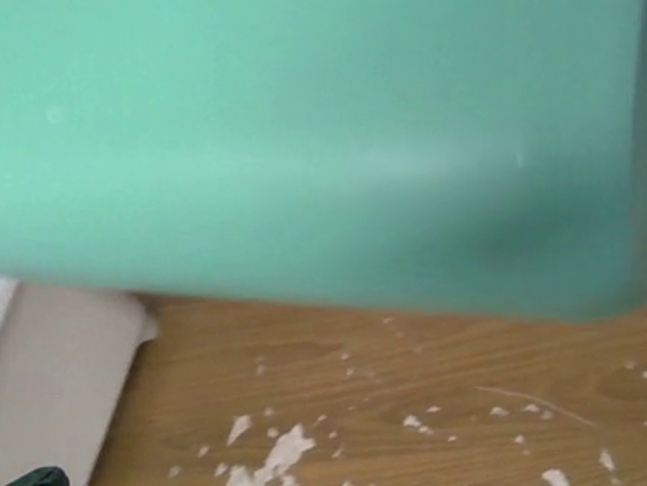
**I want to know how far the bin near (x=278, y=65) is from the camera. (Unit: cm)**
around 17.4 cm

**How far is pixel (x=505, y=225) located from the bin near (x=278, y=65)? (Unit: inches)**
around 2.8 in

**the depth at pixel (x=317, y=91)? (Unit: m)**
around 0.169 m

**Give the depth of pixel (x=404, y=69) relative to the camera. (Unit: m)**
around 0.160 m

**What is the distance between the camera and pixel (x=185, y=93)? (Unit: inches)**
around 7.3 in

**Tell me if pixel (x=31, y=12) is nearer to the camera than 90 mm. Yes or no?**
no

